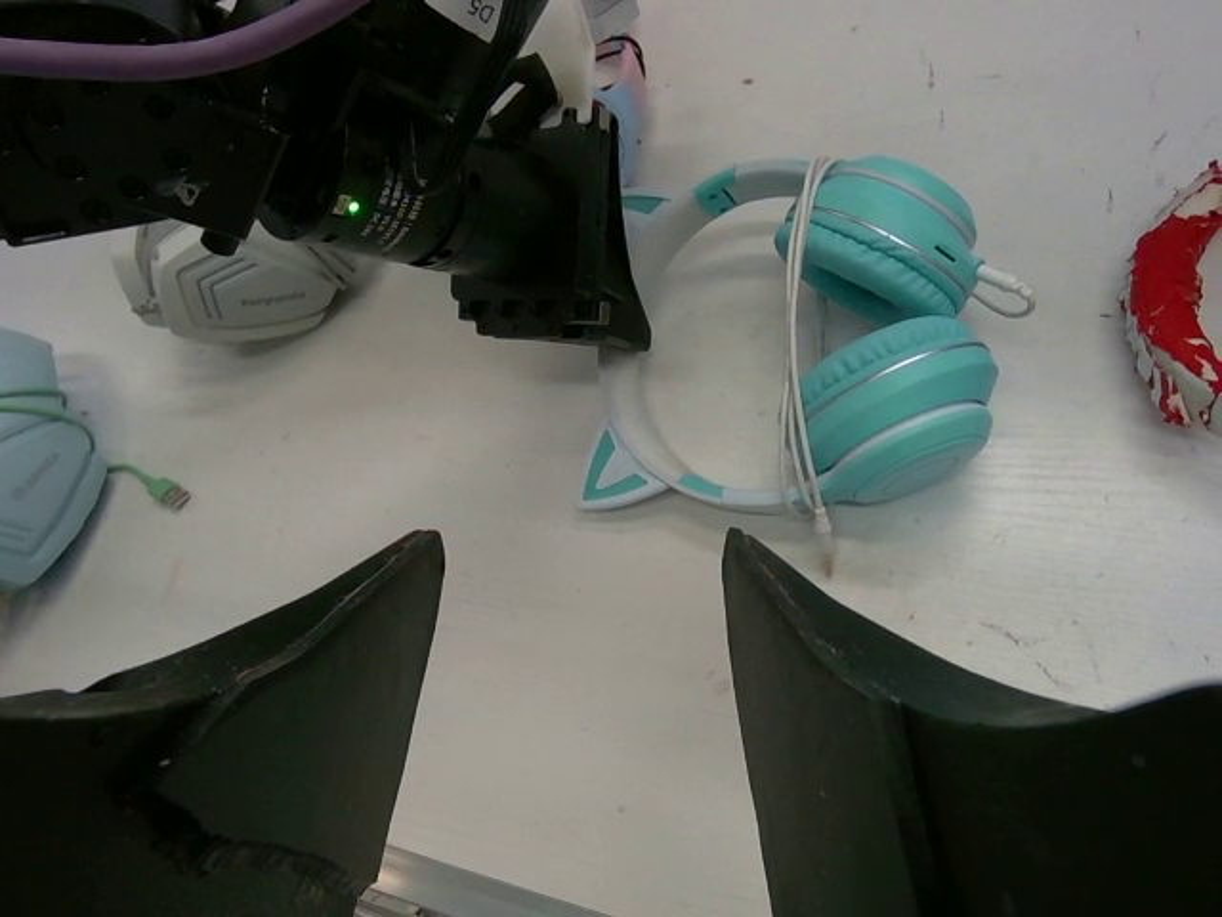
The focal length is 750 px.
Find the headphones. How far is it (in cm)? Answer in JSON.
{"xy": [264, 291], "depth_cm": 45.7}
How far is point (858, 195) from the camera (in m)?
0.323
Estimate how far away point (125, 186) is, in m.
0.191
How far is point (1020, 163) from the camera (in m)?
0.394
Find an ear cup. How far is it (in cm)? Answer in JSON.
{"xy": [898, 402], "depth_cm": 28.5}
